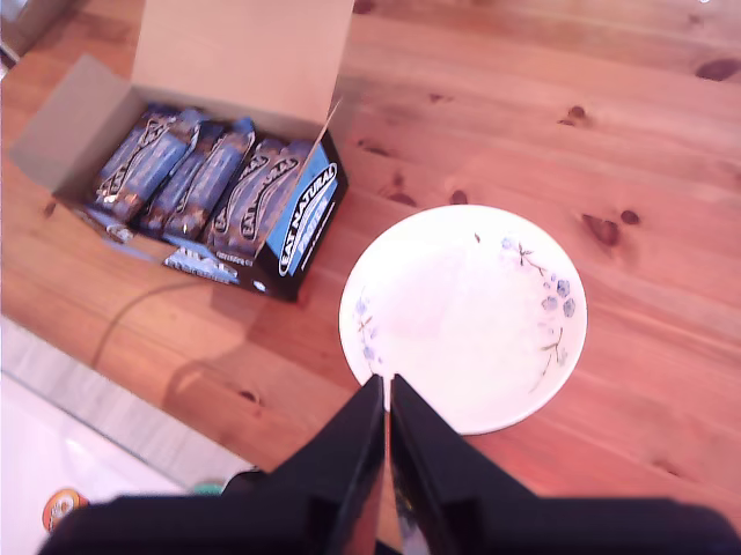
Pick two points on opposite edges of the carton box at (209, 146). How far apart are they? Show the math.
Real size ≈ 29.3 cm
Opposite edges: (18, 140), (335, 150)
Apparent size = √((335 − 18)² + (150 − 140)²) = 317 px
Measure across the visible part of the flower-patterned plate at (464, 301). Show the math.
Real size ≈ 19.1 cm
Opposite edges: (359, 259), (573, 366)
Apparent size = √((573 − 359)² + (366 − 259)²) = 239 px
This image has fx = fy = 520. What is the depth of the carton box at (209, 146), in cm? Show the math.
Distance = focal length × real size ÷ apparent size = 520 × 29.3 ÷ 317 = 48.1 cm
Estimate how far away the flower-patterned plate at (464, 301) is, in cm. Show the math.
Distance = focal length × real size ÷ apparent size = 520 × 19.1 ÷ 239 = 41.6 cm
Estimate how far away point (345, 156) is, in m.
0.561
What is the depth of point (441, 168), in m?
0.528
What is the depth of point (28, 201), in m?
0.626
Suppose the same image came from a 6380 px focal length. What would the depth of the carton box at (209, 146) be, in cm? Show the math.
Distance = focal length × real size ÷ apparent size = 6380 × 29.3 ÷ 317 = 589.7 cm
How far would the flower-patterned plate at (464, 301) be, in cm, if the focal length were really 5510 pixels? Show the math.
Distance = focal length × real size ÷ apparent size = 5510 × 19.1 ÷ 239 = 440.3 cm
